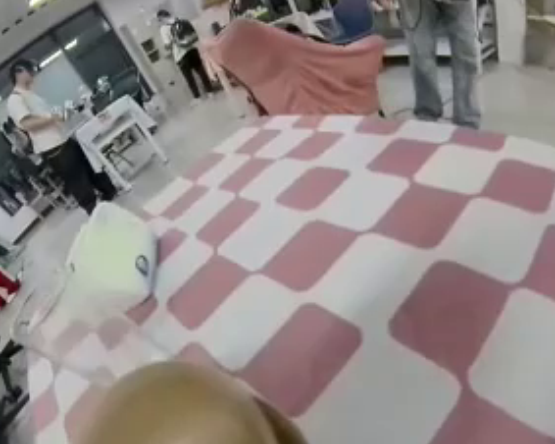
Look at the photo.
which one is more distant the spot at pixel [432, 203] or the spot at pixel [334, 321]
Ranking the spot at pixel [432, 203] and the spot at pixel [334, 321] by depth, the farther comes out as the spot at pixel [432, 203].
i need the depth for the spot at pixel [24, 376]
The z-distance from the camera to the spot at pixel [24, 376] is 137 cm.
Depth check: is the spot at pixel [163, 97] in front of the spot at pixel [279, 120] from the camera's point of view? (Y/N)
N
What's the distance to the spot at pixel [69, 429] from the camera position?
From the viewpoint of this photo, the spot at pixel [69, 429] is 21 cm away.
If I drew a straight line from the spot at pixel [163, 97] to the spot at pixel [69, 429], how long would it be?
The Euclidean distance from the spot at pixel [163, 97] to the spot at pixel [69, 429] measures 597 cm.
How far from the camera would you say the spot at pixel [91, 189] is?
In this image, the depth of the spot at pixel [91, 189] is roughly 273 cm.
